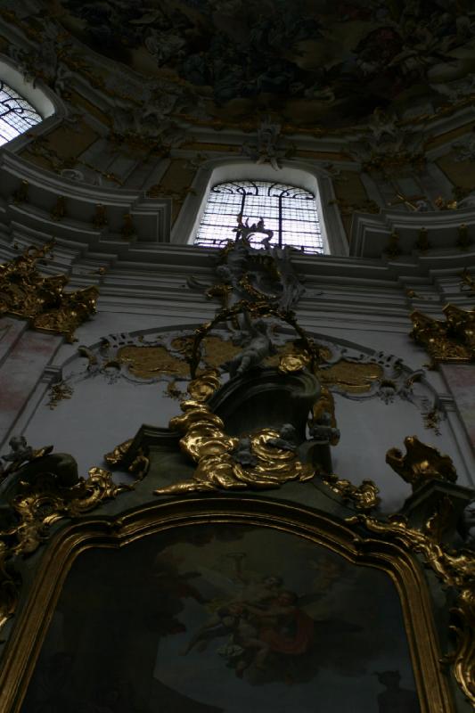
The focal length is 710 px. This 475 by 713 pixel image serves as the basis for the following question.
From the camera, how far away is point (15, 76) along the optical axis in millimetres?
15203

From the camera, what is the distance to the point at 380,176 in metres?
15.3

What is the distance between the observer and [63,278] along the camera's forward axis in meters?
8.97

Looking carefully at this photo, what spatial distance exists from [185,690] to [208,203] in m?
11.3

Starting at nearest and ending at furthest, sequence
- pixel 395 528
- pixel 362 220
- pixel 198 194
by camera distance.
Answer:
1. pixel 395 528
2. pixel 362 220
3. pixel 198 194

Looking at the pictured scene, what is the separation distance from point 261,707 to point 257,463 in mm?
1833

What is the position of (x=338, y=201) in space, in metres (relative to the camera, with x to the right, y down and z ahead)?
(1.94, -2.97, 13.60)

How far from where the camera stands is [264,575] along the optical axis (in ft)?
15.2

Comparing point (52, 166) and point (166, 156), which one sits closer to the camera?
point (52, 166)

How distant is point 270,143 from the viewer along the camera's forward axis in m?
16.1

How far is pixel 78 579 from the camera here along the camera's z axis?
450 centimetres

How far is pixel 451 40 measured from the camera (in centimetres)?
1750

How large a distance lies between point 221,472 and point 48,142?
10.1 meters

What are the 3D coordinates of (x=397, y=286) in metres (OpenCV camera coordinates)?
(2.32, -1.02, 10.27)

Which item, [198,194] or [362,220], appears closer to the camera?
[362,220]

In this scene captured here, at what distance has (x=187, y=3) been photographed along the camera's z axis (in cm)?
1841

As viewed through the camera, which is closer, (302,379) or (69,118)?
(302,379)

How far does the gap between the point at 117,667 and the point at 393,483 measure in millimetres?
3116

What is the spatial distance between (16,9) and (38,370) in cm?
1269

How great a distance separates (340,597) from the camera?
452 centimetres

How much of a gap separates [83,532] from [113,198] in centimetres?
714

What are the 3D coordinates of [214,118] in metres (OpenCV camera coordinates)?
(-0.57, -5.88, 17.50)

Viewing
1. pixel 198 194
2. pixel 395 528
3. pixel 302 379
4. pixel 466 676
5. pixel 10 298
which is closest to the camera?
pixel 466 676
